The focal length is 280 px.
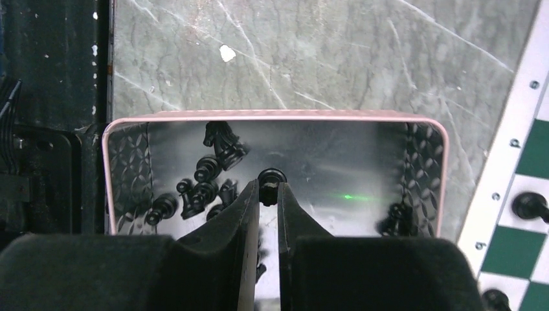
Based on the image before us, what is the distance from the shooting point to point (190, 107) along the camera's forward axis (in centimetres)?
18.5

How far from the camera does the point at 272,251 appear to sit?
0.658 feet

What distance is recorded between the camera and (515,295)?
0.669ft

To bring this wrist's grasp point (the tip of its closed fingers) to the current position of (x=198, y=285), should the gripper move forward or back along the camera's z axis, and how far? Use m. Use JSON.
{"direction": "back", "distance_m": 0.098}

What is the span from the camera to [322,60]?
17.6 centimetres

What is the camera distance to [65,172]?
0.611ft

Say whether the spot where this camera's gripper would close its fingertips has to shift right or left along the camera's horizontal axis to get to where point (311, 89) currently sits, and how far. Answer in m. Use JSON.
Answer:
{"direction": "right", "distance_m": 0.026}

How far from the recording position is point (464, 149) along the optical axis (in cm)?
18.5

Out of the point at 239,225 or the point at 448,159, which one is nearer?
the point at 239,225

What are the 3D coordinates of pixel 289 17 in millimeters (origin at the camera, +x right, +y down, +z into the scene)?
(6, -84, 172)

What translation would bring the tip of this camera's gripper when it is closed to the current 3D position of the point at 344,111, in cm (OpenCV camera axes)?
(4.5, -4.4, 2.1)

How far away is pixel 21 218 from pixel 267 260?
0.173 m

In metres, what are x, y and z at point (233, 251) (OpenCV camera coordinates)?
(-0.011, 0.024, 0.069)

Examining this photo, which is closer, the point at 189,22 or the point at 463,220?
the point at 189,22

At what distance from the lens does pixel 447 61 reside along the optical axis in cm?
17.4

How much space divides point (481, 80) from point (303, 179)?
0.423 feet

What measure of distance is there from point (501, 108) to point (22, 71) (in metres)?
0.311

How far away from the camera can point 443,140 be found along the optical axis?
0.443ft

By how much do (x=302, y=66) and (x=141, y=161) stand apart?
0.389 ft

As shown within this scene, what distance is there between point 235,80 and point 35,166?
0.147 m

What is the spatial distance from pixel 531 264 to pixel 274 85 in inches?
8.68

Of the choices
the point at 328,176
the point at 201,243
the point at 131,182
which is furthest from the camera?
the point at 328,176

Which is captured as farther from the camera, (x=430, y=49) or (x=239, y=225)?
(x=430, y=49)

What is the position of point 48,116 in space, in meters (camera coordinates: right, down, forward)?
(-0.155, -0.025, 0.186)

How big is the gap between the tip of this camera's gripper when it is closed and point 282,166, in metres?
0.040

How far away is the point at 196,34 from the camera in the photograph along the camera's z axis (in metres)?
0.175

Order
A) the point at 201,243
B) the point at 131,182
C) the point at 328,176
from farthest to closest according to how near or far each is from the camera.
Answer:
1. the point at 328,176
2. the point at 131,182
3. the point at 201,243
